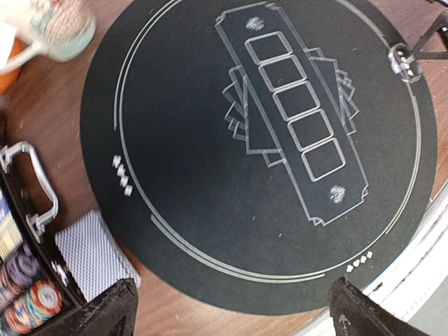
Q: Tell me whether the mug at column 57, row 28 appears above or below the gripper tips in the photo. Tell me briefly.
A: The mug at column 57, row 28 appears above the gripper tips in the photo.
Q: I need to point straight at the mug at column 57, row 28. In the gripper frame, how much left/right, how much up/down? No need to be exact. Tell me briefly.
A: Move 18 centimetres left and 15 centimetres up.
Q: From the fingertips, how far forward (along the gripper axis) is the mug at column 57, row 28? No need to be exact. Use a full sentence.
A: The forward distance from the fingertips along the approach axis to the mug at column 57, row 28 is 15 centimetres.
